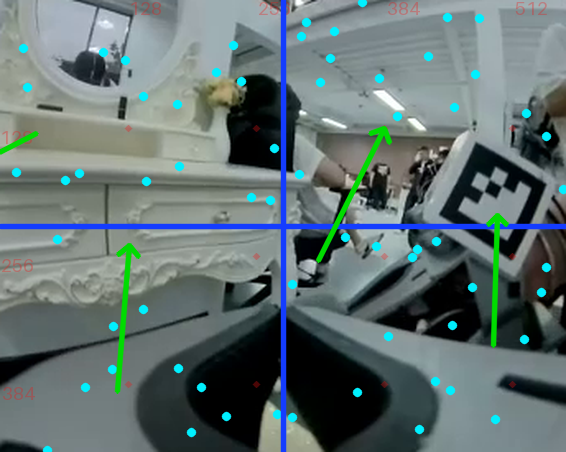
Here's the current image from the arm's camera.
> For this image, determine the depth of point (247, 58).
Roughly 346.2 centimeters.
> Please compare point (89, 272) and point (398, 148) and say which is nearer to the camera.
It looks like point (89, 272) is nearer.
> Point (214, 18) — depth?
Somewhere near 75.0 centimeters.
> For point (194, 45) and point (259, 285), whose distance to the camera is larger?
Point (259, 285), by depth.
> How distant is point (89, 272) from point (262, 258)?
About 38.2 centimeters, straight-line.
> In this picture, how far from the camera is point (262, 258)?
Roughly 63.0 centimeters.
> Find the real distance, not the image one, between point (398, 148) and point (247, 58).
They're about 375.1 centimeters apart.
